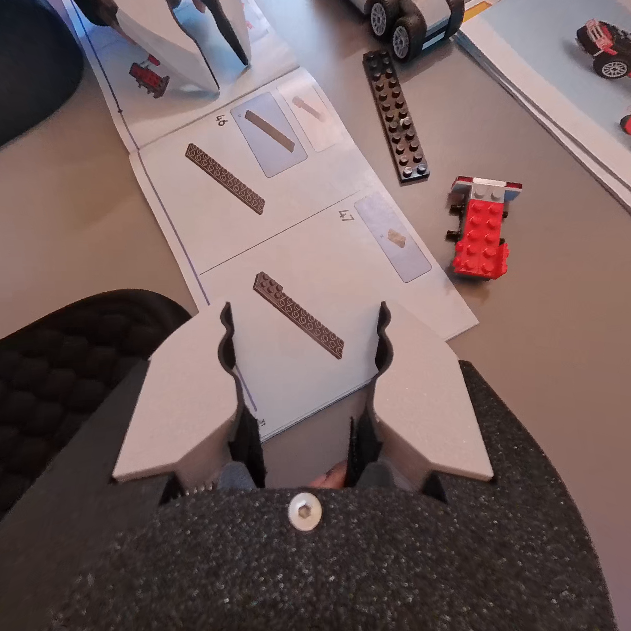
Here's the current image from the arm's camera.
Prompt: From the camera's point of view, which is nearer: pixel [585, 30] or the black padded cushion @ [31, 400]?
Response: black padded cushion @ [31, 400]

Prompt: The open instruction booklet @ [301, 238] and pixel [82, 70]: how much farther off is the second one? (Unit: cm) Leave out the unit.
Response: 4.3

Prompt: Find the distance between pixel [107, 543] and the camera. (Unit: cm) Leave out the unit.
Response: 4.7

